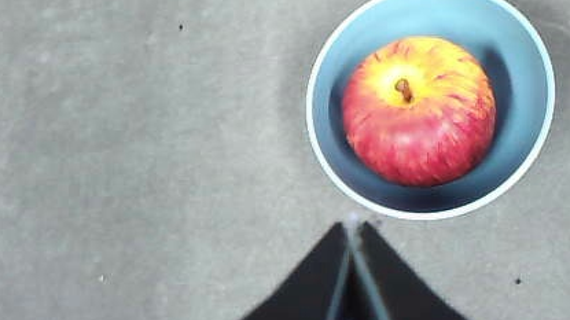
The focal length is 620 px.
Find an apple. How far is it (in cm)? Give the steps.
Position in the image: (418, 110)
Endpoints: (342, 111), (495, 111)
Size in the image = 495 - 342 = 153 px
True size ≈ 7.3 cm
Distance = focal length · true size / size in the image = 620 · 7.3 / 153 = 29.6 cm
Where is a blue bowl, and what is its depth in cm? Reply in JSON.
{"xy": [521, 78], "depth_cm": 31.0}
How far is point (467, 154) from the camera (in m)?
0.293
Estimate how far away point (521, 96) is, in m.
0.311
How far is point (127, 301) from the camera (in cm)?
37.2
